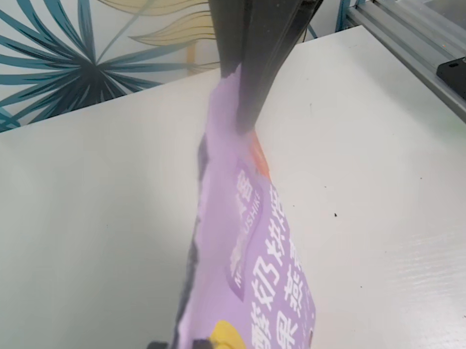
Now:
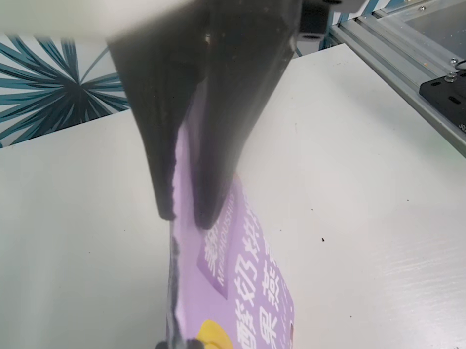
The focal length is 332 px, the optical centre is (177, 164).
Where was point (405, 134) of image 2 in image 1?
[420, 114]
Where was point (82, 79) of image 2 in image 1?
[98, 59]
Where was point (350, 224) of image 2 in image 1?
[363, 201]
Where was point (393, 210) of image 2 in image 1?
[406, 187]
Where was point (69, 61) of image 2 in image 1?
[86, 41]
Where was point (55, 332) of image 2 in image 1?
[76, 297]
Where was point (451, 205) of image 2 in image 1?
[465, 183]
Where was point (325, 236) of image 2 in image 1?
[337, 212]
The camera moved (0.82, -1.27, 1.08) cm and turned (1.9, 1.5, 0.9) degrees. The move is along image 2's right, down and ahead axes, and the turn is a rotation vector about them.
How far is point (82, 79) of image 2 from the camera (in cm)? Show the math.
Same point in image 1: (98, 59)
Lens distortion: small, but non-square pixels can throw off triangulation
Depth by eye ≈ 60.5 cm
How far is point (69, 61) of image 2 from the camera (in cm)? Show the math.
Same point in image 1: (86, 41)
Lens distortion: small, but non-square pixels can throw off triangulation
Depth by eye ≈ 58.1 cm
